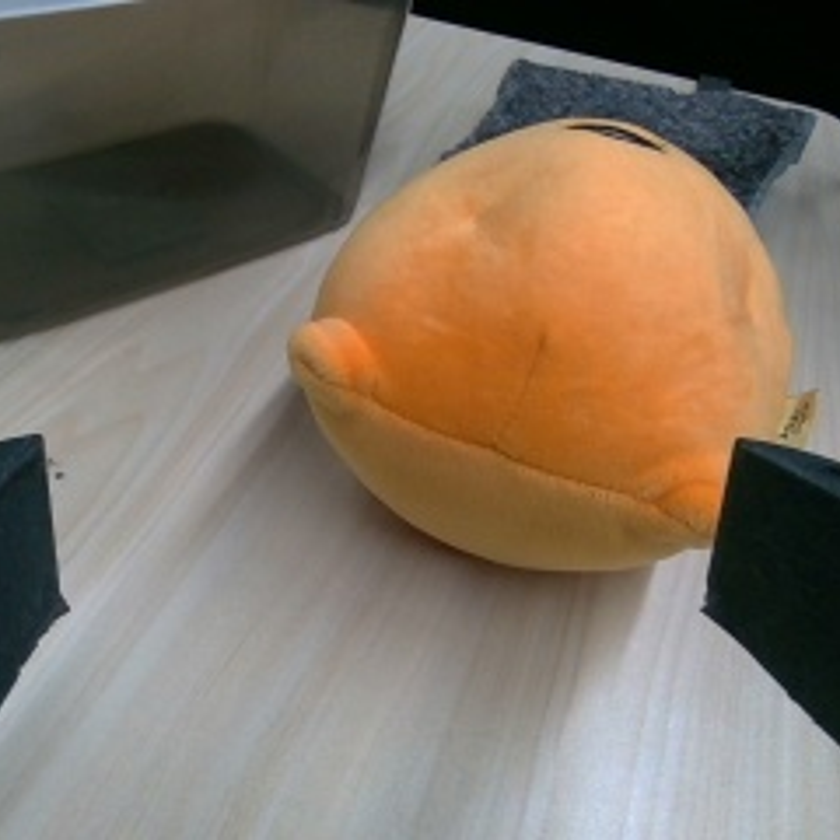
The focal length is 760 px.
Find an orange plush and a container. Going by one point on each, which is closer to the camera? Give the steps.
Orange plush: pixel (540, 351), depth ≈ 16.5 cm
Container: pixel (96, 148), depth ≈ 25.8 cm
Compare the depths: 16.5 < 25.8
Closer to the camera: orange plush
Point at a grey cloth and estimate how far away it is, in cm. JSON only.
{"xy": [740, 131], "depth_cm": 37.6}
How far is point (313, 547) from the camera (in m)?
0.23
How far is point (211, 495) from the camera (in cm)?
24.1
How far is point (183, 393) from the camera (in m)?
0.27
